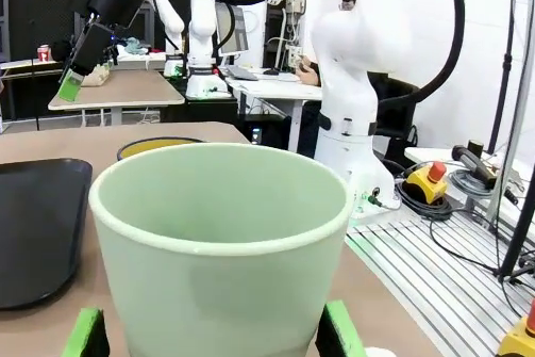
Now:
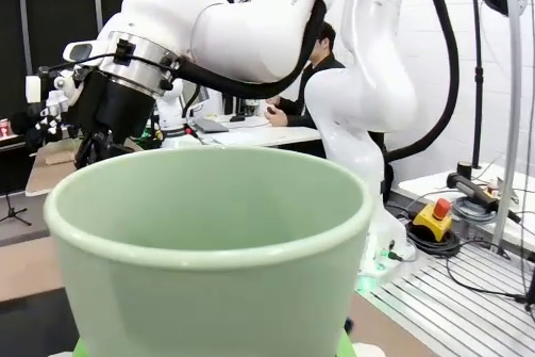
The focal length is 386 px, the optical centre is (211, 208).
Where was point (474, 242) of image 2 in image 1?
[464, 212]
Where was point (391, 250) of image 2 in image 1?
[374, 196]
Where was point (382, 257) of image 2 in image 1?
[362, 200]
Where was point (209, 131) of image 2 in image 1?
[238, 78]
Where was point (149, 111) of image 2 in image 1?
[137, 5]
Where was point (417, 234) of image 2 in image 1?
[408, 193]
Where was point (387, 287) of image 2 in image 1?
[361, 229]
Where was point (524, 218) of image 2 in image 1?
hidden
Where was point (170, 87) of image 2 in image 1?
out of view
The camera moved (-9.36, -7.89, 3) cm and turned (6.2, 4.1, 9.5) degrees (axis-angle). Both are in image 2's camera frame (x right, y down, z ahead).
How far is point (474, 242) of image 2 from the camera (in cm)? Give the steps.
Match in image 1: (464, 212)
Lens distortion: too large to triangulate
Depth: about 81.3 cm
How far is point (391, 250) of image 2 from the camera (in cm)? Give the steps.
Match in image 1: (374, 196)
Lens distortion: too large to triangulate
Depth: about 74.0 cm
